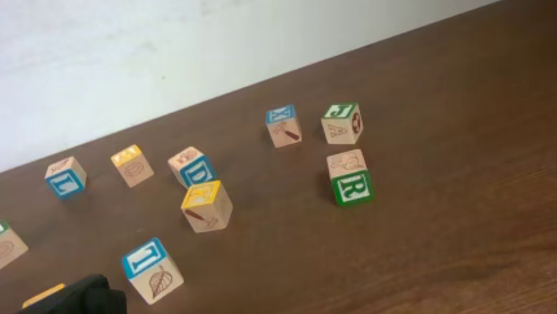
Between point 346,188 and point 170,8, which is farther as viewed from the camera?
point 170,8

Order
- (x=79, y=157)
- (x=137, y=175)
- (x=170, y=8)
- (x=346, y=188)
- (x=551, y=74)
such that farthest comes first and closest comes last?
1. (x=79, y=157)
2. (x=170, y=8)
3. (x=137, y=175)
4. (x=551, y=74)
5. (x=346, y=188)

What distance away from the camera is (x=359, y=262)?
293 millimetres

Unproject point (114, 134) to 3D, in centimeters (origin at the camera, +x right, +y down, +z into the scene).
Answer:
(-22.7, -3.2, 61.1)

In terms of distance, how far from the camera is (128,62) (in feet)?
1.875

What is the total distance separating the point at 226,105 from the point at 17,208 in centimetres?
27.4

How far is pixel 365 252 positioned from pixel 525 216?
11.4 centimetres

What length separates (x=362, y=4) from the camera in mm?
561

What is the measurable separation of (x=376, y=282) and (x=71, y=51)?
0.482 m

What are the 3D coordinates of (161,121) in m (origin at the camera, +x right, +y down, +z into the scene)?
(-0.160, -0.050, 0.598)

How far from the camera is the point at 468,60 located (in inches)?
18.56

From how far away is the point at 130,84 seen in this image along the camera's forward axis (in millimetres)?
588

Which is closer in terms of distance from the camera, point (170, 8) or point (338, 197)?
point (338, 197)

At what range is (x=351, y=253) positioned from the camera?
0.302 meters

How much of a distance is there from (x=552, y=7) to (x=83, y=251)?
620 mm

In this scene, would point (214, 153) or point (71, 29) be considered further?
point (71, 29)

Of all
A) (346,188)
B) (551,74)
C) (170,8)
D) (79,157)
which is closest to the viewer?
(346,188)

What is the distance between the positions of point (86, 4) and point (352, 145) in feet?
1.226

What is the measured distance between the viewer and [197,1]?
0.540m

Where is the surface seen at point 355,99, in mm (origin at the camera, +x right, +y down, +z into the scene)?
(90, -67, 480)

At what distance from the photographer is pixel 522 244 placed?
260mm

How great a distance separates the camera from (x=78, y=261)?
401mm

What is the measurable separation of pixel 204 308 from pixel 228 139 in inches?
8.96
